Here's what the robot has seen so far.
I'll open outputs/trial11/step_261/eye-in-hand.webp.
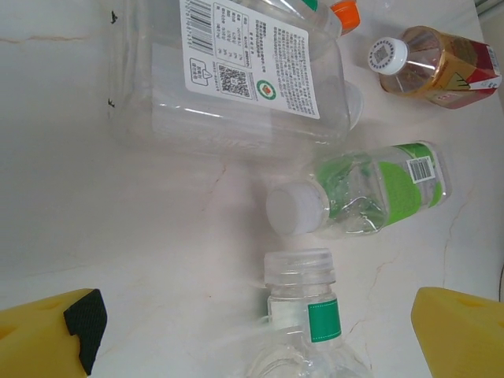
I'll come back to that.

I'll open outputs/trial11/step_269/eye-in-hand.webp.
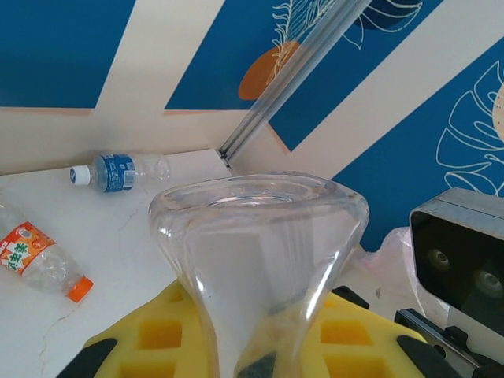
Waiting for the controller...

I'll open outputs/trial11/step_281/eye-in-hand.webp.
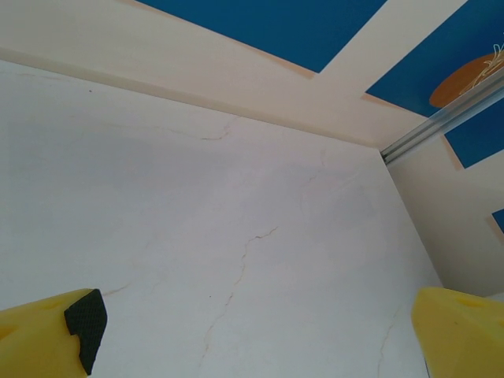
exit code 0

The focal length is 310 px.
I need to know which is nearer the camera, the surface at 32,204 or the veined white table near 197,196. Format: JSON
{"answer": "surface at 32,204"}
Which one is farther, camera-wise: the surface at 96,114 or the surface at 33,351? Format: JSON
{"answer": "surface at 96,114"}
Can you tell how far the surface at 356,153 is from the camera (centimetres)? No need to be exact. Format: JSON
{"answer_cm": 72}
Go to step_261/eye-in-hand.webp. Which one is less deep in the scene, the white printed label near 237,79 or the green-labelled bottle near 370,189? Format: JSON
{"answer": "white printed label"}
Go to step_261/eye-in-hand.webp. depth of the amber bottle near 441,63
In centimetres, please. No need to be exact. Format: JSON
{"answer_cm": 28}
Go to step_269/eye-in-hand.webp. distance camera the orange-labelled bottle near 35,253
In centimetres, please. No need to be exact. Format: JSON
{"answer_cm": 36}
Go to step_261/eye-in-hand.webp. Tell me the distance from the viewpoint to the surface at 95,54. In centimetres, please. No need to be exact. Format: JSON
{"answer_cm": 17}
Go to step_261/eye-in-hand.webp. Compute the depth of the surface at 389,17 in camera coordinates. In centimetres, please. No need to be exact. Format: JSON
{"answer_cm": 37}
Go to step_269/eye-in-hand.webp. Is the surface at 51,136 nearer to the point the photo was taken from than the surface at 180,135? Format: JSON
{"answer": true}
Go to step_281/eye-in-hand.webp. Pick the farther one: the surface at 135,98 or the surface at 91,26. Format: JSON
{"answer": "surface at 135,98"}
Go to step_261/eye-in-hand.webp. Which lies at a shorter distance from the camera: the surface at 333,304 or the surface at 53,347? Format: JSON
{"answer": "surface at 53,347"}
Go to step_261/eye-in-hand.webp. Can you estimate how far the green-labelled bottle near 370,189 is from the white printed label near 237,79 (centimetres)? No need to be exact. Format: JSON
{"answer_cm": 11}
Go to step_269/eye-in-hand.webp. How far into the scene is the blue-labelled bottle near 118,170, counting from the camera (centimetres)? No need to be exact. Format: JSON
{"answer_cm": 50}
